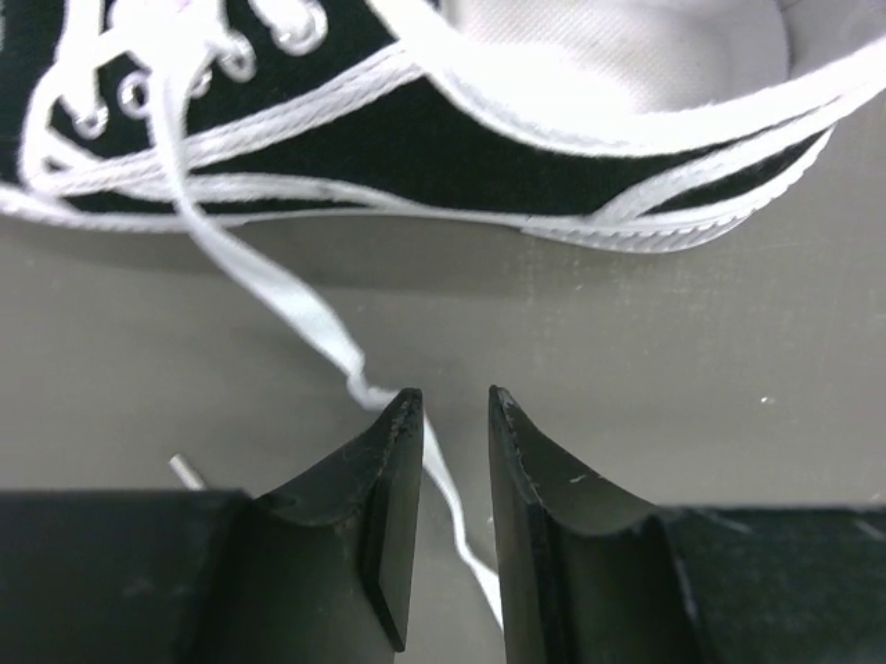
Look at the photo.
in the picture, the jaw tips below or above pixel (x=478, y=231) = Below.
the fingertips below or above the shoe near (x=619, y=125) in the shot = Below.
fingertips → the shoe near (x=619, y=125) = 8.5 cm.
